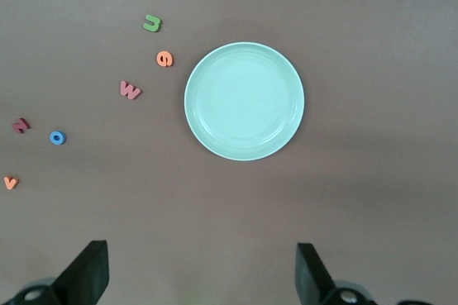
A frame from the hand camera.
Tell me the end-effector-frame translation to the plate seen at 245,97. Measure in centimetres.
4.7 to the right, 7.7 up, 39.5 forward
